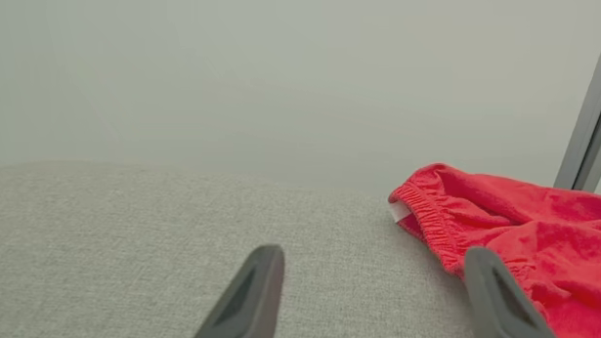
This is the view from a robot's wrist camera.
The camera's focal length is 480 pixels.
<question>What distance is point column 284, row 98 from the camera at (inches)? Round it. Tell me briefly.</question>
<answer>The estimated depth of point column 284, row 98 from the camera is 28in.</answer>
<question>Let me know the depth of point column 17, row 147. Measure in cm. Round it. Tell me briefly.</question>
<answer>The camera sees point column 17, row 147 at a depth of 86cm.</answer>
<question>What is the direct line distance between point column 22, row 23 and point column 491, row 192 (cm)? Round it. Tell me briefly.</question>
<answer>The direct distance between point column 22, row 23 and point column 491, row 192 works out to 71cm.</answer>
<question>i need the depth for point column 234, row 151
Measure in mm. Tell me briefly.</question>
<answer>In camera coordinates, point column 234, row 151 has a depth of 770mm.</answer>
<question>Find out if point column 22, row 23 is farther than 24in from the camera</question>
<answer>Yes.</answer>
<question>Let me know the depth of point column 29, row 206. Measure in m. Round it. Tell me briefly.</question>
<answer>The camera is separated from point column 29, row 206 by 0.38m.</answer>
